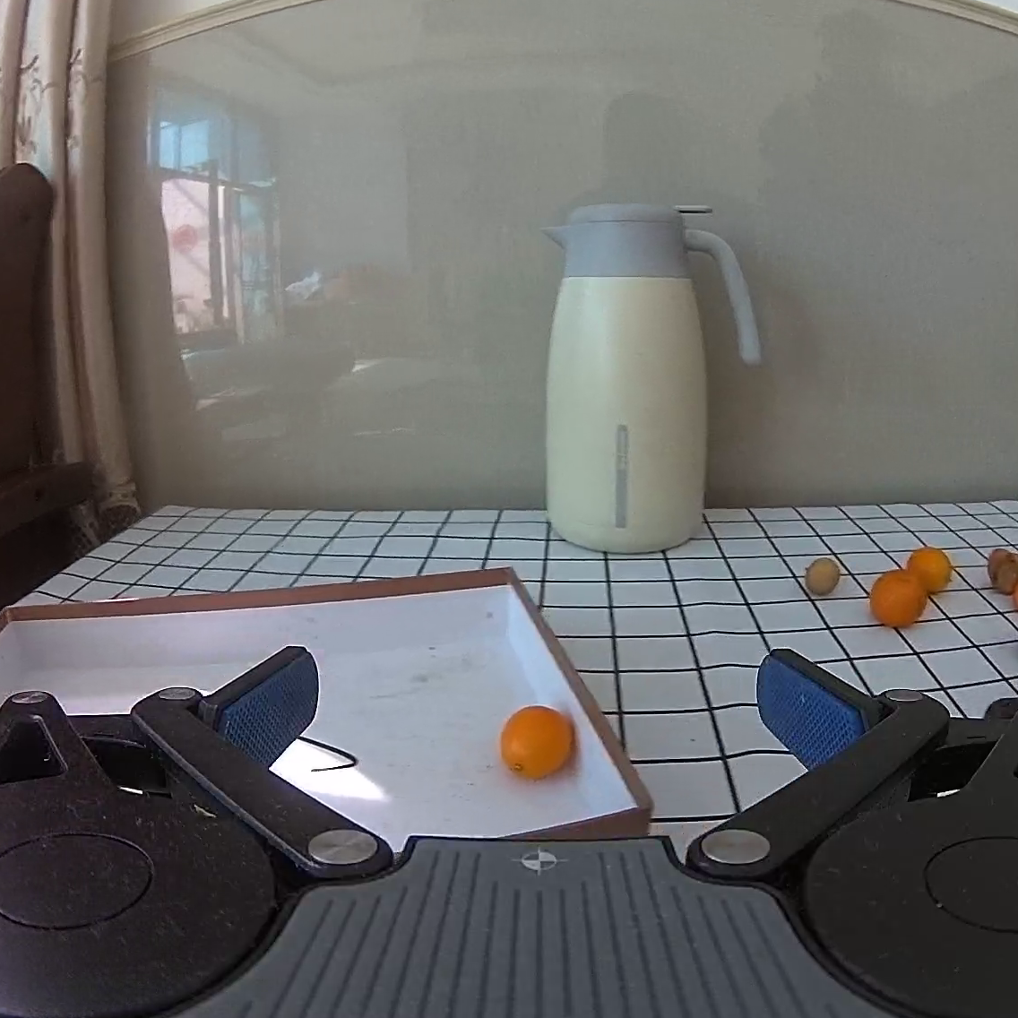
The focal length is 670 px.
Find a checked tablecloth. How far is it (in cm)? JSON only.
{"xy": [720, 591], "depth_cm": 45.7}
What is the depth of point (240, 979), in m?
0.040
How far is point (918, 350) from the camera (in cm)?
59.1
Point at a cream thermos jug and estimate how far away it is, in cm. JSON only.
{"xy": [626, 381], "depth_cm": 48.7}
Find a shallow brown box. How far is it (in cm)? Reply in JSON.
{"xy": [595, 726], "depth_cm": 25.6}
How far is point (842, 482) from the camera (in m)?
0.634
